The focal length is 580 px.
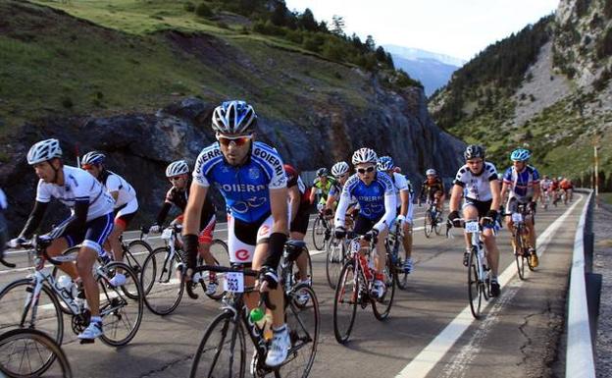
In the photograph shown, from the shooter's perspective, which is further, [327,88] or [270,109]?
[327,88]

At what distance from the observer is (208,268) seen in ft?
12.3

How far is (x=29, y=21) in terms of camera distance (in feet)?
105

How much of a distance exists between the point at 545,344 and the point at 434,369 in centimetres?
167

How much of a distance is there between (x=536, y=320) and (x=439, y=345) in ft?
6.11

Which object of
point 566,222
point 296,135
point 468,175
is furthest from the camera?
point 296,135

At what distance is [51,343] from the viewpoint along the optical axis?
4.22 m

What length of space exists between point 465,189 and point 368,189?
2230 millimetres

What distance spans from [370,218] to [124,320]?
11.8 feet

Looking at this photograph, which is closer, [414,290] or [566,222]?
[414,290]

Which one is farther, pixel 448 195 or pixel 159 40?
pixel 448 195

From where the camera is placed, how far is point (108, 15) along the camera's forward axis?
47.0 meters

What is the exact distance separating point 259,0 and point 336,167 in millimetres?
73540

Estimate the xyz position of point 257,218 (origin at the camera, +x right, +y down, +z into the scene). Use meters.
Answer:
(-0.41, 0.25, 4.88)

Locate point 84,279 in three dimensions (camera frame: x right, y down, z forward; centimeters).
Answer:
(-217, 89, 567)

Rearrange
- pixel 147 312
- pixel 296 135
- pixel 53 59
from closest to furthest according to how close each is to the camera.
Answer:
pixel 147 312
pixel 53 59
pixel 296 135

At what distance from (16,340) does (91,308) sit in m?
1.55

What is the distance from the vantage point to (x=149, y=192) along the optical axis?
24.1m

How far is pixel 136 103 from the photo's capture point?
2720 centimetres

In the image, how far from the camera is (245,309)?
4.16 meters

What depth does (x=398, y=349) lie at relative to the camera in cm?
616

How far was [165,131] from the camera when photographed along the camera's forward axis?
2608 centimetres

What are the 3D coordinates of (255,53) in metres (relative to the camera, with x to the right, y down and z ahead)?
(-4.19, -11.23, 47.91)
